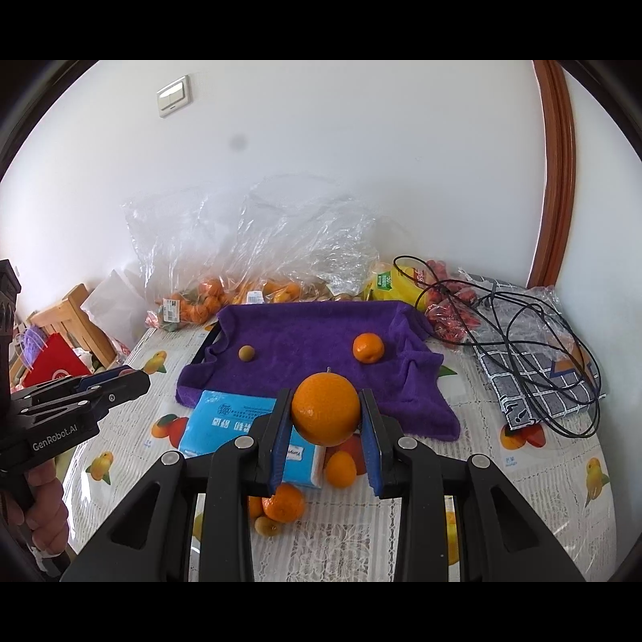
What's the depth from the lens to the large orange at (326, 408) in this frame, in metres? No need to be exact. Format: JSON {"result_m": 0.09}
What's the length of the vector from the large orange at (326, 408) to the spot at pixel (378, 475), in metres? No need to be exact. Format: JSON {"result_m": 0.04}
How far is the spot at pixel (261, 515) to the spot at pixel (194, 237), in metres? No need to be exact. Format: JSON {"result_m": 0.51}
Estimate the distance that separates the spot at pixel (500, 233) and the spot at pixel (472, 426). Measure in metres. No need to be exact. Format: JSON {"result_m": 0.42}
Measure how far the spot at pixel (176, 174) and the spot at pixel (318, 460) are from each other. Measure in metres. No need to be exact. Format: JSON {"result_m": 0.60}
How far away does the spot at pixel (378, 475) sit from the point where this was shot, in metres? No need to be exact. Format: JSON {"result_m": 0.07}
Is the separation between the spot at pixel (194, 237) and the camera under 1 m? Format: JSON {"result": true}
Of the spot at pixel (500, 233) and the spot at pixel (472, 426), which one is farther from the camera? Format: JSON {"result": "spot at pixel (500, 233)"}
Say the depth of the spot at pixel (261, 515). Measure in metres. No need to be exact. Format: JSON {"result_m": 0.19}
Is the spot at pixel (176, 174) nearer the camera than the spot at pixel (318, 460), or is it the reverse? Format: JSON {"result": "spot at pixel (318, 460)"}
